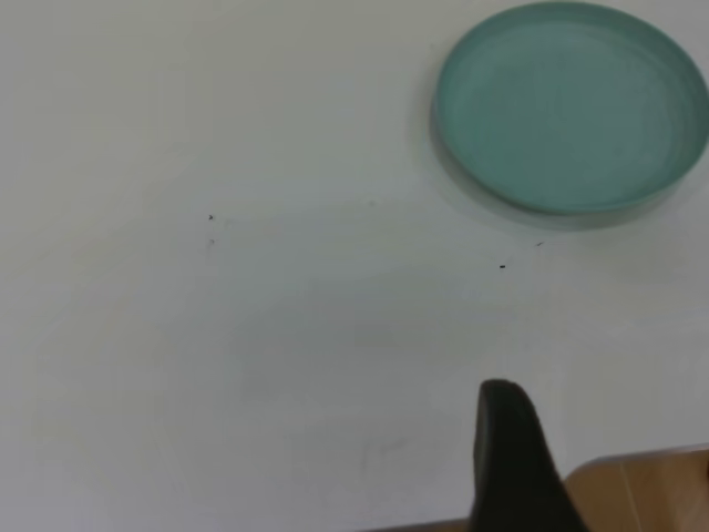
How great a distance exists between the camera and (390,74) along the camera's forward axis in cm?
54.3

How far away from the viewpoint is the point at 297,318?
1.505 feet

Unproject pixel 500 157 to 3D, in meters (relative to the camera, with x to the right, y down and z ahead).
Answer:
(0.102, -0.086, 0.503)

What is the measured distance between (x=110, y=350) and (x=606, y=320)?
0.329 metres

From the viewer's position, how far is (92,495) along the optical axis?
1.362ft

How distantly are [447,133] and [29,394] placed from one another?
1.117 ft

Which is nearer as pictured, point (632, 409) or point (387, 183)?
point (632, 409)

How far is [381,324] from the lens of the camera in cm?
45.4

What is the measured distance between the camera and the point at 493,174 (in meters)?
0.497

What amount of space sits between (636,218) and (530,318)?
0.109m

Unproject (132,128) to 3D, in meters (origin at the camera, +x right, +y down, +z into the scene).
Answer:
(-0.179, -0.114, 0.532)

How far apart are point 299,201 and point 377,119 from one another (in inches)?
3.63

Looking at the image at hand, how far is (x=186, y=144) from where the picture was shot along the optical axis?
524 mm

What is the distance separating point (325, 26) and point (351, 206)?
176 millimetres

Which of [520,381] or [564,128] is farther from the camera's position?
[564,128]

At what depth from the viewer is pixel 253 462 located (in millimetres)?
419

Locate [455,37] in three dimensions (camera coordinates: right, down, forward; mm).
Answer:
(76, -194, 557)

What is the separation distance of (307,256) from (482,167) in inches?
5.71

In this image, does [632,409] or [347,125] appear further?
[347,125]

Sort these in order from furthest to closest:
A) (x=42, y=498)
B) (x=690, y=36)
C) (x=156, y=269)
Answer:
1. (x=690, y=36)
2. (x=156, y=269)
3. (x=42, y=498)

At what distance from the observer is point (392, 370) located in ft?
1.444

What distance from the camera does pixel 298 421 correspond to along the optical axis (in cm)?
42.9

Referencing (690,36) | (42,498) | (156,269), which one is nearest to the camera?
(42,498)
